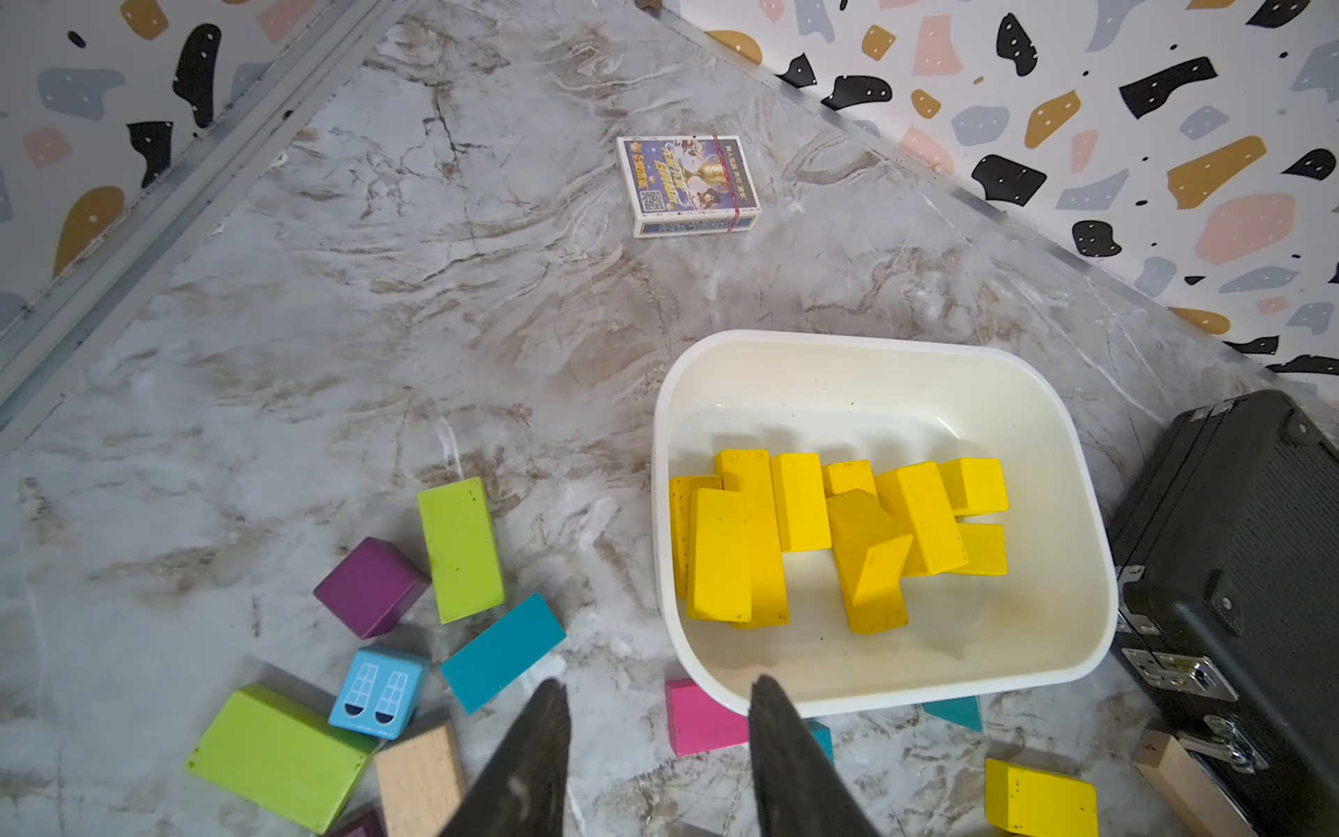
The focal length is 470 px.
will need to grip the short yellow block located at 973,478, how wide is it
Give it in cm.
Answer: 3.3
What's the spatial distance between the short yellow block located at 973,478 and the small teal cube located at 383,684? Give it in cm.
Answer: 31.9
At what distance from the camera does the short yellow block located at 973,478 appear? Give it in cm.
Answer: 27.5
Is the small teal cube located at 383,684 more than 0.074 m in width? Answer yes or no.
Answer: no
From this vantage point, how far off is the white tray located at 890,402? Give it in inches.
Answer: 11.8
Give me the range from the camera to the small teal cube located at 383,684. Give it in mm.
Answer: 199
